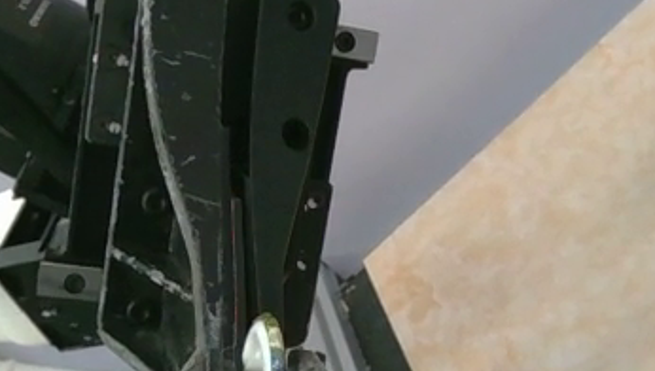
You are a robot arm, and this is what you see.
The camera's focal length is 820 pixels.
Q: Is the surface at (67, 370) at a shallower depth than the surface at (226, 53)? (yes/no)
A: No
Q: what is distance of the surface at (235, 106) to the camera
Tell me briefly.
A: The camera sees the surface at (235, 106) at a depth of 8.0 in.
Q: Give me the range from the camera to the surface at (549, 135). Tell me briefly.
A: The range from the camera to the surface at (549, 135) is 25.6 in.
